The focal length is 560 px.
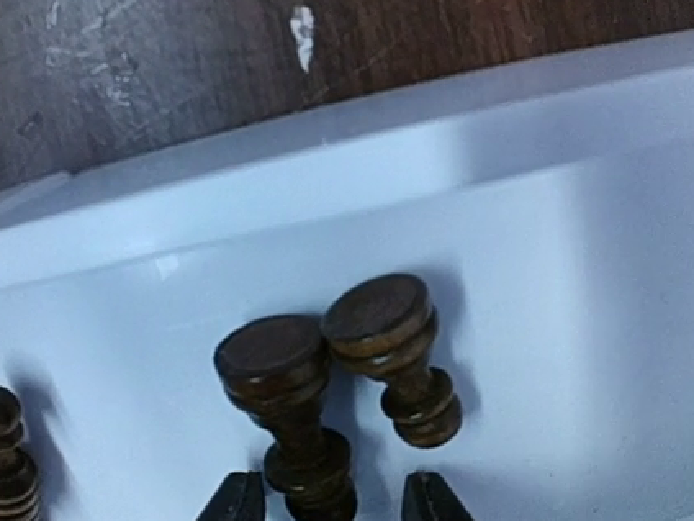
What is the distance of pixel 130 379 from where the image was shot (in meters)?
0.09

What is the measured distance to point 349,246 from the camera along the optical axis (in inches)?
3.23

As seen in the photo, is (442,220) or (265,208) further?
(442,220)

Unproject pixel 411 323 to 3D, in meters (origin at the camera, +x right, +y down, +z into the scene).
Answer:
(0.009, 0.009, 0.076)

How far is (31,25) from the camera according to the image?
7.4 cm

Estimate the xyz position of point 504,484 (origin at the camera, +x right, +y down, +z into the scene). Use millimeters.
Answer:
(30, 43, 98)

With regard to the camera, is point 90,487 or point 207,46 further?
point 90,487

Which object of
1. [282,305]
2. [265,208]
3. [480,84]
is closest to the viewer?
[265,208]

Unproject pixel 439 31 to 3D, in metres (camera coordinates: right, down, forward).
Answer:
(0.013, -0.032, 0.074)

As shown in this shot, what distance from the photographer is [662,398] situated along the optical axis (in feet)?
0.30

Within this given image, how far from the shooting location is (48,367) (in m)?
0.09

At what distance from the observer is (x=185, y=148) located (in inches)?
2.93

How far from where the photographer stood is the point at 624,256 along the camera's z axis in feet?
0.27

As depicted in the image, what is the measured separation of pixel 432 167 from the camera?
3.9 cm

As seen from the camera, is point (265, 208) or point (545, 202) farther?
point (545, 202)

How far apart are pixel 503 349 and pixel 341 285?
0.03m

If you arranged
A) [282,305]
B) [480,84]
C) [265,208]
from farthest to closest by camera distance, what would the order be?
1. [282,305]
2. [480,84]
3. [265,208]

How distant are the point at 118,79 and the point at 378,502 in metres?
0.09

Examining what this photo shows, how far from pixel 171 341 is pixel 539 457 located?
69 mm

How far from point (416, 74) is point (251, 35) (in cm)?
2.5

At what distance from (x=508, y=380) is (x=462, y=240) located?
27 mm

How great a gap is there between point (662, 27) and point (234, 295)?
0.08 meters

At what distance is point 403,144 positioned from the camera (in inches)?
1.53
